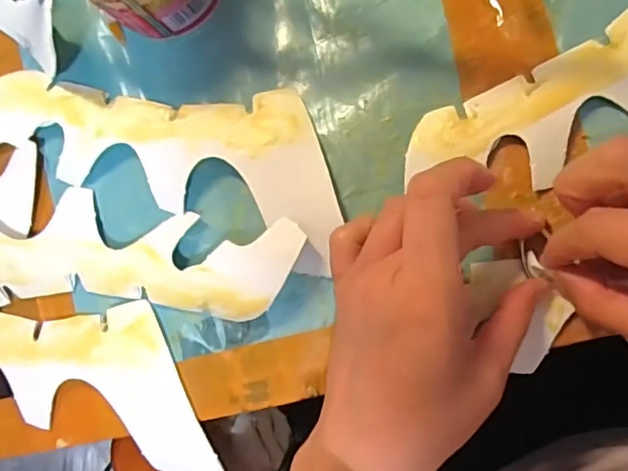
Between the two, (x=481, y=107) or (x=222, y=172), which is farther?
(x=222, y=172)

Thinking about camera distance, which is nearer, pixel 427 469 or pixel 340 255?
pixel 427 469

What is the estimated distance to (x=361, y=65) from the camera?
27.0cm

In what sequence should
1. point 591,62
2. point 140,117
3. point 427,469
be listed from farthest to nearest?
point 140,117, point 591,62, point 427,469

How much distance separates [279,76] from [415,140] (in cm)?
7.6

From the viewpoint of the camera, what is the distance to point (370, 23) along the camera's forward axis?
0.885ft

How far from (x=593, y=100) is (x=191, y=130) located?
0.191m

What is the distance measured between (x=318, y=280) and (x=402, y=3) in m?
0.141

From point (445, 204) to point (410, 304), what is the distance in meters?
0.039

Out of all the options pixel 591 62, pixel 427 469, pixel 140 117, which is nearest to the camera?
pixel 427 469

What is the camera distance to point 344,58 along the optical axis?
10.70 inches

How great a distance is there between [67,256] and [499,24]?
24.3cm

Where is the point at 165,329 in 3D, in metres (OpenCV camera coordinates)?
(-0.074, 0.049, 0.289)

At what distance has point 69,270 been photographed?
0.296m

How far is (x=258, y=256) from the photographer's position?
0.862 feet

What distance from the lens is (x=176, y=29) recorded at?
0.283 meters

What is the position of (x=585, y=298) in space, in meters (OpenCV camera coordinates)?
(0.116, 0.027, 0.221)

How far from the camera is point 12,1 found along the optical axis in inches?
11.58

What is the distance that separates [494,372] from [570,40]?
15.9 centimetres

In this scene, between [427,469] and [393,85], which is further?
[393,85]

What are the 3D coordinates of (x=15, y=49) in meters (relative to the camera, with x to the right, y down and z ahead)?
(-0.154, -0.097, 0.311)

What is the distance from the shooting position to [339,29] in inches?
10.82

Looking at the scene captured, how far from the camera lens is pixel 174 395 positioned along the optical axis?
0.286m
